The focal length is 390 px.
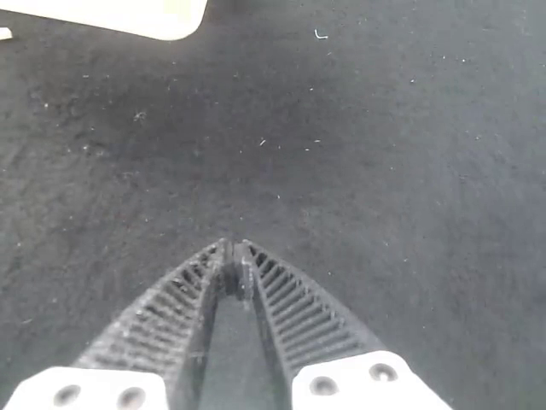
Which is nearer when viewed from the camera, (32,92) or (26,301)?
(26,301)

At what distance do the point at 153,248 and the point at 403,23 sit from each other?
0.179 m

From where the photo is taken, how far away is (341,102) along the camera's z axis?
0.641ft

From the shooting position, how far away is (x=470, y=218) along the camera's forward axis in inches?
6.99

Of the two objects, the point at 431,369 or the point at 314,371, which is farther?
the point at 431,369

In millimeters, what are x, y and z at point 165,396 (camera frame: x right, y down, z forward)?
(-19, 36, 71)

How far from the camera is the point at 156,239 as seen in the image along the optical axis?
16.5cm

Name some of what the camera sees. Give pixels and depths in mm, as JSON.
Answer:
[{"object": "basket", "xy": [129, 15], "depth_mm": 201}]

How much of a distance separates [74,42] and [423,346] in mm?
216

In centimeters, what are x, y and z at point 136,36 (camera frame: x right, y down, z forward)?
(-6.8, -8.4, 20.2)

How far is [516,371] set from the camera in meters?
0.155

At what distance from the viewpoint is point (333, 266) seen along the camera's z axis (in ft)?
0.543

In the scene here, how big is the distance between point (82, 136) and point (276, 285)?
0.125 meters

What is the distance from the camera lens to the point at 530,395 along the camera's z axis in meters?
0.152

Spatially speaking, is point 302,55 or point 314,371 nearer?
point 314,371

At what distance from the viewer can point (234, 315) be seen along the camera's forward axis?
0.156 meters

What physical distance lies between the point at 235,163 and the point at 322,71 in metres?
0.070

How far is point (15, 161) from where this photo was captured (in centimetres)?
17.3
